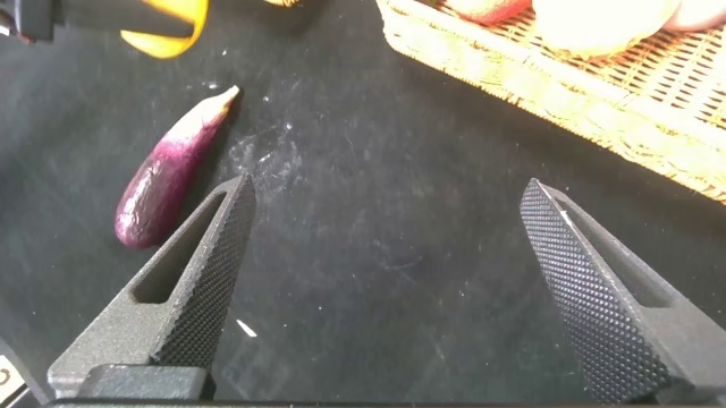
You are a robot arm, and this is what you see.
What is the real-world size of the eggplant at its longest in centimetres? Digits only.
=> 14.8
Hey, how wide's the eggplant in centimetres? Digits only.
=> 4.2
